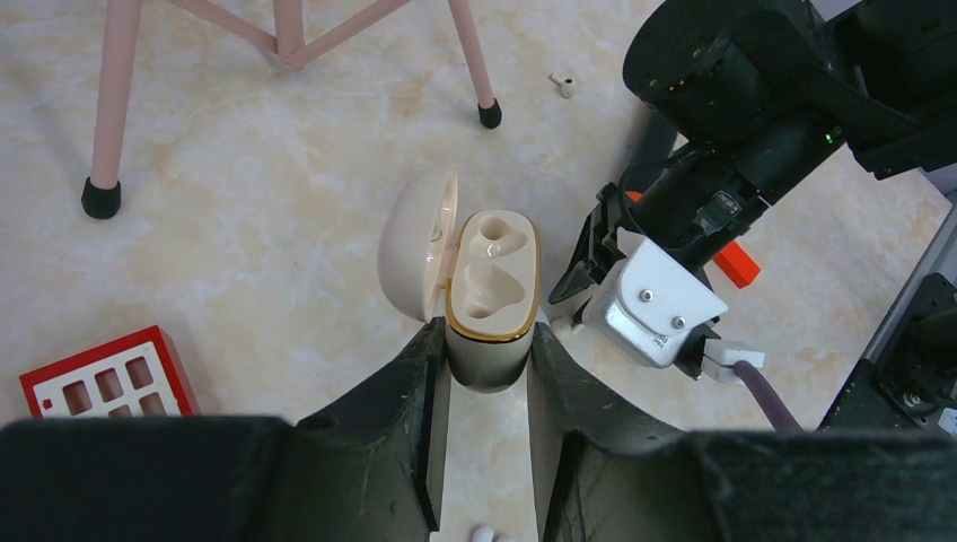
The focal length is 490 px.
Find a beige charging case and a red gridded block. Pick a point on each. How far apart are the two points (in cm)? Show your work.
Beige charging case: at (483, 268), depth: about 12.4 cm
Red gridded block: at (117, 381), depth: about 26.0 cm
Offset across the image: about 20.7 cm
Depth offset = 26.0 - 12.4 = 13.6 cm
Straight-line distance = sqrt(offset across the image^2 + depth offset^2) = sqrt(20.7^2 + 13.6^2) = 24.8 cm
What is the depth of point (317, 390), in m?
0.317
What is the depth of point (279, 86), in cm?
39.4
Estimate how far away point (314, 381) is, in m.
0.319
